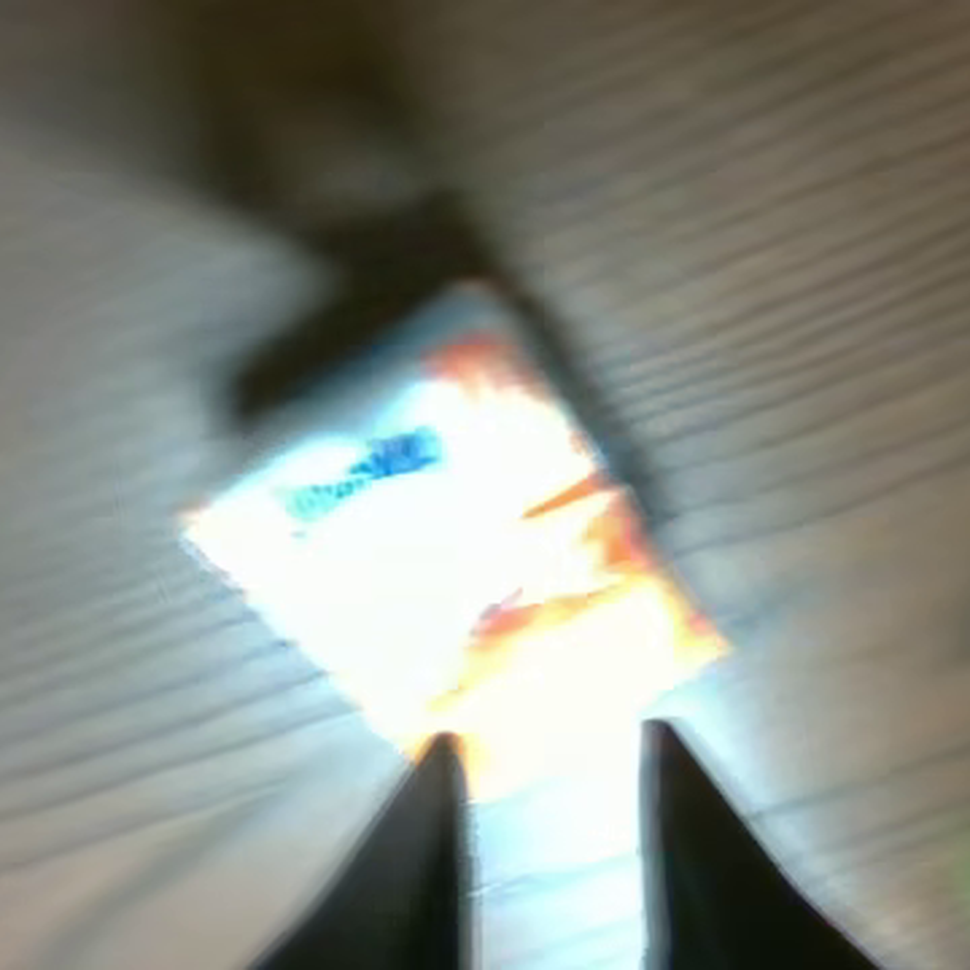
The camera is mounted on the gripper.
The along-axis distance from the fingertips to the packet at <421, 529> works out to 43 mm.
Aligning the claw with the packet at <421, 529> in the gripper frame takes 17 mm to the left and 11 mm up.
